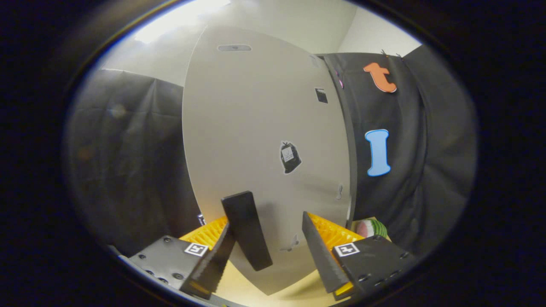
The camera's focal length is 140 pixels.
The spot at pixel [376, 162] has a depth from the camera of 678 millimetres.
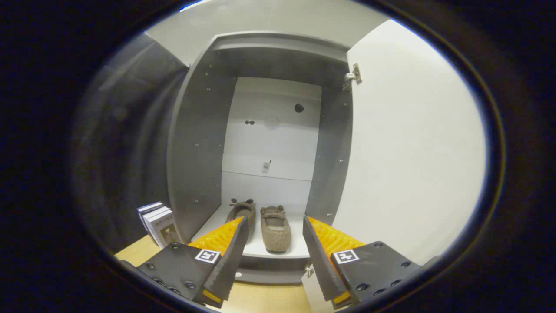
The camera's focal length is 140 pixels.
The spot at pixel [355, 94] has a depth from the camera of 236 millimetres.
